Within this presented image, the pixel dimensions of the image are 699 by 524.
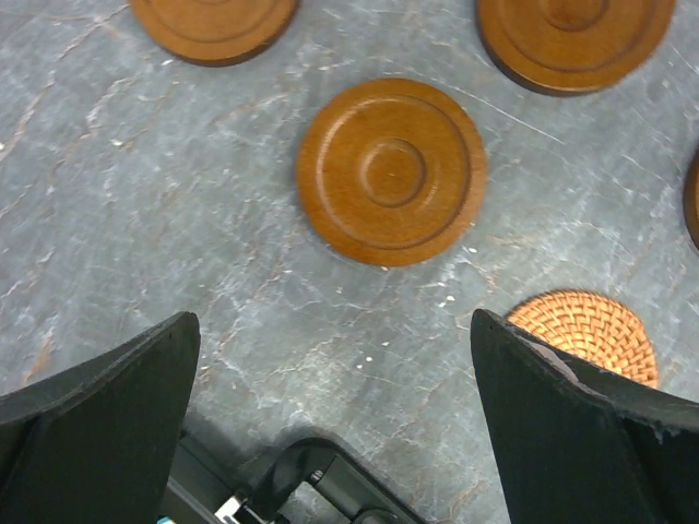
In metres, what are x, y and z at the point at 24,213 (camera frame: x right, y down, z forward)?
(-0.210, -0.031, 0.297)

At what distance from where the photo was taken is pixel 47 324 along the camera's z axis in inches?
11.69

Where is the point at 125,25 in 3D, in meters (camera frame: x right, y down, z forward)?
(-0.142, -0.150, 0.294)

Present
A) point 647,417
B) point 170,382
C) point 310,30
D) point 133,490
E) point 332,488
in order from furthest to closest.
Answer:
point 310,30
point 332,488
point 170,382
point 133,490
point 647,417

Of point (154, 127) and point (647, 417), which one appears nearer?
point (647, 417)

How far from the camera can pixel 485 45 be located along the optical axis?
0.279 meters

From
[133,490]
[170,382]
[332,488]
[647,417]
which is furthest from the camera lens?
[332,488]

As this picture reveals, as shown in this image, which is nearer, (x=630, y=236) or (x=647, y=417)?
(x=647, y=417)

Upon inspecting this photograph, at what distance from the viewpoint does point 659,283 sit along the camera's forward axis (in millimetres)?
278

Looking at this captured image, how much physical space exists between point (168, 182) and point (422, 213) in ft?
0.517

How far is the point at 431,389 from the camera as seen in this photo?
0.935ft

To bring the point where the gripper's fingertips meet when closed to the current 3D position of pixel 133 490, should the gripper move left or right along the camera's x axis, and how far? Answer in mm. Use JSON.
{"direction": "left", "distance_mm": 41}

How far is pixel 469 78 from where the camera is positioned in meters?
0.283

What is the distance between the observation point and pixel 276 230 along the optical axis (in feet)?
0.950

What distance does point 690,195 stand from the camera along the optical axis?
0.887ft

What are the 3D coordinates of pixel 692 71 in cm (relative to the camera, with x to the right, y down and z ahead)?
(20.0, -11.1, 27.7)

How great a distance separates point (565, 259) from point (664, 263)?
57 mm

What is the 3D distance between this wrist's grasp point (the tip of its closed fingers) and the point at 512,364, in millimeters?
57

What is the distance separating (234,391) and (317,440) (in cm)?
6.0

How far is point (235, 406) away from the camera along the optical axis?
0.955 ft

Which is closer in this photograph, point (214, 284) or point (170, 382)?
point (170, 382)

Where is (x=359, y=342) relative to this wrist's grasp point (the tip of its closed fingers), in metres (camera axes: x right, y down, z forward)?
(0.012, 0.030, 0.138)

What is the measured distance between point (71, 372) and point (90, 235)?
23.3 cm

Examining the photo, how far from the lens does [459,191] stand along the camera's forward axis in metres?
0.274

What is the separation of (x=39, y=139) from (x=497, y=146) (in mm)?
288

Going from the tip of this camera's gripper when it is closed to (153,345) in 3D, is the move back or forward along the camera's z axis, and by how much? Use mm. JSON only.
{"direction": "back", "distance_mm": 38}

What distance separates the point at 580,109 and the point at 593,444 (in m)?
0.253
